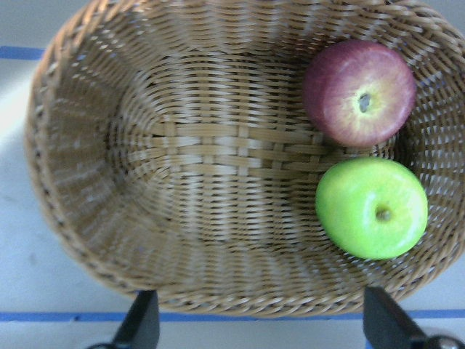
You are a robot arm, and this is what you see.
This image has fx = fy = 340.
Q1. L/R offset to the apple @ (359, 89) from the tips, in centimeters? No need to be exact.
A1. 7 centimeters right

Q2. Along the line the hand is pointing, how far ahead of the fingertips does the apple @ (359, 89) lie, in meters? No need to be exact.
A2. 0.08 meters

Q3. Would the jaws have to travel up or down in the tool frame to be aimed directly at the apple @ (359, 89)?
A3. up

